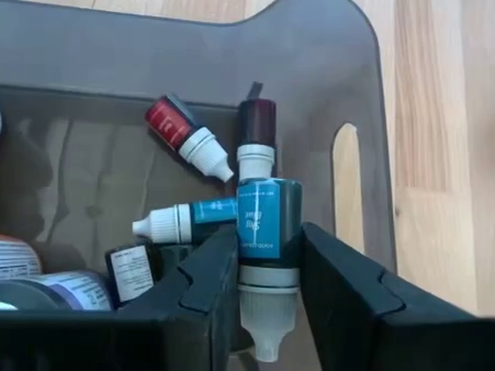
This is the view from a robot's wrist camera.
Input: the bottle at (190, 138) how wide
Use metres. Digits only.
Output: 0.02
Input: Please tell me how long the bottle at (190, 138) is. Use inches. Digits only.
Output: 2
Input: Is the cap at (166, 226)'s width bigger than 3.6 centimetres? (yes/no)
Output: No.
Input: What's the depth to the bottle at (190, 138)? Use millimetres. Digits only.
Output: 169
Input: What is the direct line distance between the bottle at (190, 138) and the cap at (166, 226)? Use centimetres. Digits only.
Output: 4
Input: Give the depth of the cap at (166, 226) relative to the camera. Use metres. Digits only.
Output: 0.16
